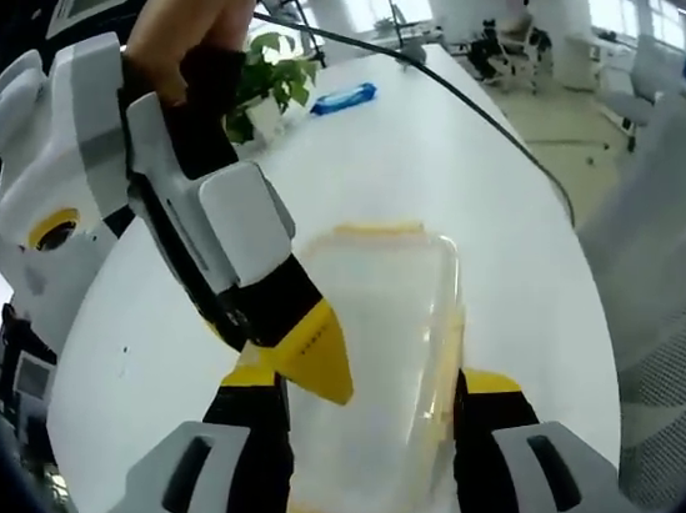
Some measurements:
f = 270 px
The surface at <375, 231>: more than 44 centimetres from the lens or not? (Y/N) N
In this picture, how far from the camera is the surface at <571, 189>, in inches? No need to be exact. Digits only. 42
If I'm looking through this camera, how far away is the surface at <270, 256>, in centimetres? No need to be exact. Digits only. 7
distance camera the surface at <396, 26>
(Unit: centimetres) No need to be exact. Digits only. 202
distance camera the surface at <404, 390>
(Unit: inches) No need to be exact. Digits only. 6
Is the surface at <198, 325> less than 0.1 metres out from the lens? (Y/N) N
